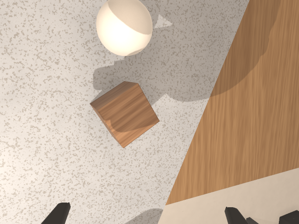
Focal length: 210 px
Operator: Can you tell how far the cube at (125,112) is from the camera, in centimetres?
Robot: About 21.3 cm
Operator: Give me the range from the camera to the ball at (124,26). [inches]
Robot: About 7.5 in
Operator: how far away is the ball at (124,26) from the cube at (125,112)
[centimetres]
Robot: About 8.0 cm
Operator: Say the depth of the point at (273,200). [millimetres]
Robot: About 1536 mm
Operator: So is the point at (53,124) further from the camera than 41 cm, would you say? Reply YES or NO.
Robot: NO
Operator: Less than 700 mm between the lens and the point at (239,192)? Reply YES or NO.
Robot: NO
